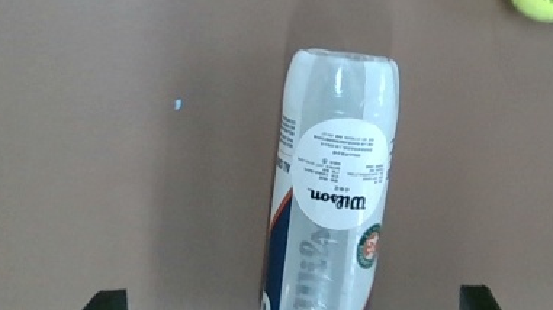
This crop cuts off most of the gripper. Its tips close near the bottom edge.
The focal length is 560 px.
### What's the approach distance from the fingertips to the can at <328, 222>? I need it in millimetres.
175 mm

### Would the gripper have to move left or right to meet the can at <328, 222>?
right

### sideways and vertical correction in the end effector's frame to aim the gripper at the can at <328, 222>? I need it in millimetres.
right by 11 mm, down by 40 mm

